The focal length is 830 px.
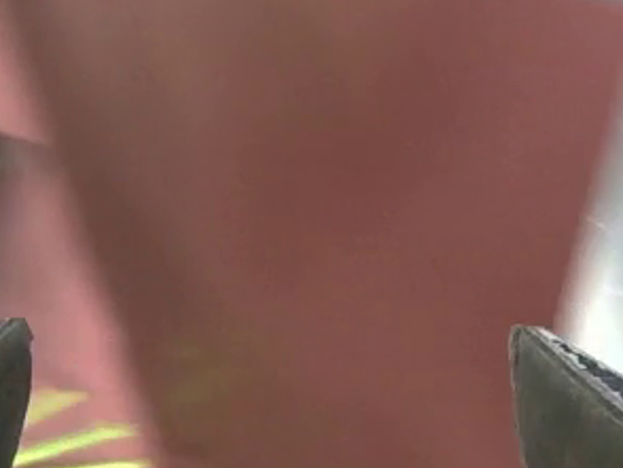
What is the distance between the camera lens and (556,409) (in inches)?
4.84

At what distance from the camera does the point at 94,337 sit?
425mm

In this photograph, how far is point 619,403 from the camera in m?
0.105

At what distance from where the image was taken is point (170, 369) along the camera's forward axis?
416 millimetres

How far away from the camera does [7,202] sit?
0.434 meters

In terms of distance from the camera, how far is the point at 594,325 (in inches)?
16.89

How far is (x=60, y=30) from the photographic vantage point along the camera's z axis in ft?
1.424

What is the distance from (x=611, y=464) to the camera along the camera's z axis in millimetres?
101
